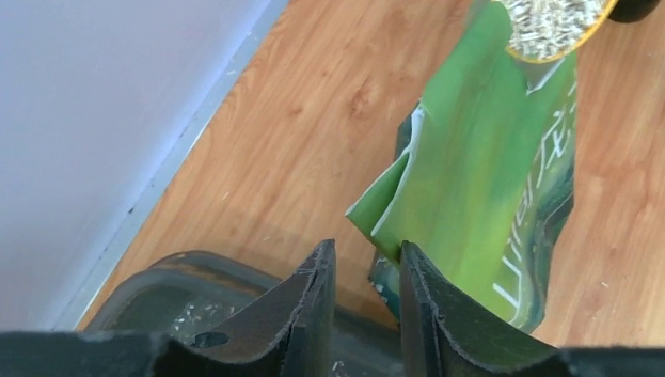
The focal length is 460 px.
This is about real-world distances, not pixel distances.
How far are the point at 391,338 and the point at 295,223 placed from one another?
0.572 ft

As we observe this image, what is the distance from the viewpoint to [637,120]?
0.44m

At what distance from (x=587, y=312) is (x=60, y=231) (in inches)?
19.91

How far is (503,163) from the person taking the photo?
214 millimetres

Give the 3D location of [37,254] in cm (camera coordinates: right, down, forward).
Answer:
(-28.1, 6.4, 46.2)

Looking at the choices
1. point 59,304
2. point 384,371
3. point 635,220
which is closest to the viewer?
point 384,371

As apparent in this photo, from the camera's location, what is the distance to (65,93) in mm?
423

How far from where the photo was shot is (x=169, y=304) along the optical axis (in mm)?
440

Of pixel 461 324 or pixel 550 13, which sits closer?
pixel 461 324

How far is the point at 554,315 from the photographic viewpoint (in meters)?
0.39

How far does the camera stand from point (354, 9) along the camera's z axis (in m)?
0.56

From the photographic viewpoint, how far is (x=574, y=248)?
16.16 inches

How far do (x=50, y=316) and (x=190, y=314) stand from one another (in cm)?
16.3

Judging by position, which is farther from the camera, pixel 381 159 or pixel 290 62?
pixel 290 62

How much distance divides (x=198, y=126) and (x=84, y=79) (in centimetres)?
14.5

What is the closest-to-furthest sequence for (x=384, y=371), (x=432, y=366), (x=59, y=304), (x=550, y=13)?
(x=432, y=366) → (x=550, y=13) → (x=384, y=371) → (x=59, y=304)

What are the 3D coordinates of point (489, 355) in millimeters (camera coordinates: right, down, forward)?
(23, 24, 65)

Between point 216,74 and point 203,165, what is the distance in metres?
0.12

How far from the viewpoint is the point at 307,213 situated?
48.0cm

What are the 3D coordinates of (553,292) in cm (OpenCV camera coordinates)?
(20.1, 9.4, 40.1)

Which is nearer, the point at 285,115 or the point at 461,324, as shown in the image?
the point at 461,324

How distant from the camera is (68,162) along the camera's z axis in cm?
45.3

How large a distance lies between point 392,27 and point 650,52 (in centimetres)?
28.3
